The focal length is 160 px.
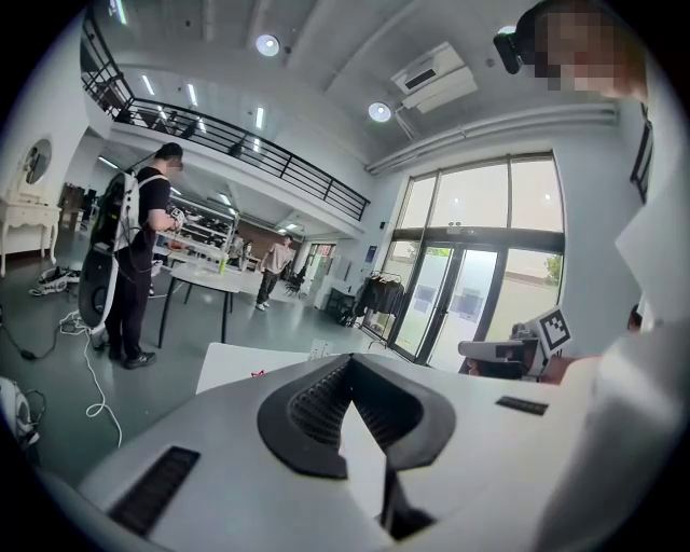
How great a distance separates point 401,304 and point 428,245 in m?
1.357

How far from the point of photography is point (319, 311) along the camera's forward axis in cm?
434.0

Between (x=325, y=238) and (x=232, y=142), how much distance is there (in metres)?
4.235

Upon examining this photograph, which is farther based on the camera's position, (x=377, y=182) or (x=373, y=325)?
(x=377, y=182)

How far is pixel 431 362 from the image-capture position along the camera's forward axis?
98.69 inches

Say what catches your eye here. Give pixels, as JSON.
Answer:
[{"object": "red star", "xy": [256, 374]}]

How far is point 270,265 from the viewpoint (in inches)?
119.06

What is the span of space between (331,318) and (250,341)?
2.390 m

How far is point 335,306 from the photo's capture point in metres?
4.226

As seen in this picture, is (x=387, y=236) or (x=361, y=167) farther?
(x=361, y=167)

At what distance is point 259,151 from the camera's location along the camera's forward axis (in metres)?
3.173

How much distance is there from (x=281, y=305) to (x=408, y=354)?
296.3 cm

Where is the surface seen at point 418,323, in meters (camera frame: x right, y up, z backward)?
(1.367, -0.955, -2.923)

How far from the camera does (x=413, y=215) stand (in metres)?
3.766

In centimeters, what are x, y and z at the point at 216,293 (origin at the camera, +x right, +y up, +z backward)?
(-256.7, -37.8, -267.1)

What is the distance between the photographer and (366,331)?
3.765 metres

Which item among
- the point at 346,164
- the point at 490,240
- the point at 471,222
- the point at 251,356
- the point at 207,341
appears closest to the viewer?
the point at 251,356

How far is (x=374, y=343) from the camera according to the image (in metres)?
3.237
